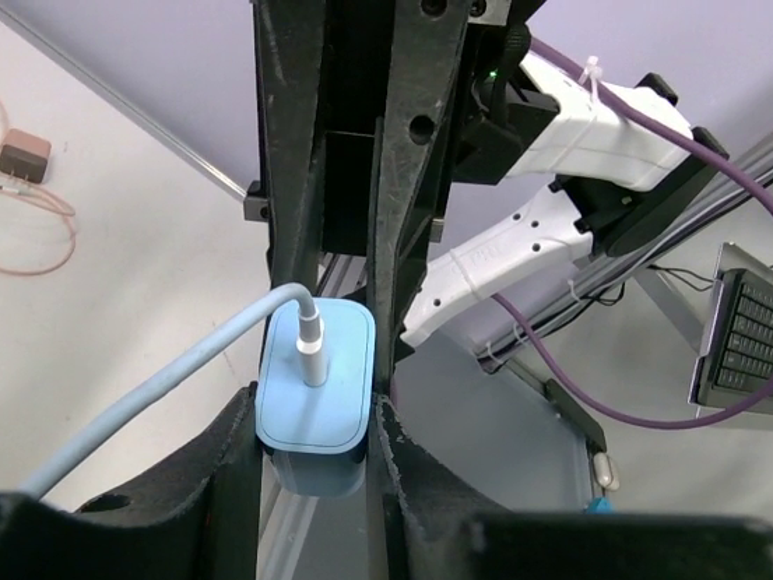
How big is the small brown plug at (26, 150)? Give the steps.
Physical span ≈ 4.7 cm
Endpoints: (17, 178), (32, 136)
Span in the image = √((32 - 17)² + (178 - 136)²) = 45 px
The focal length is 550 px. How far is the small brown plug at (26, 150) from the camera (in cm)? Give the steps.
Distance from the camera = focal length × physical span / span in the image = 550 × 4.7 / 45 = 57.4 cm
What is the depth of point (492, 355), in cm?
87.8
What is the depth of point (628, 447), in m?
1.10
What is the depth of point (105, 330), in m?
0.52
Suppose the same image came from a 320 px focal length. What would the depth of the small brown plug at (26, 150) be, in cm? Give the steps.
Distance from the camera = focal length × physical span / span in the image = 320 × 4.7 / 45 = 33.4 cm
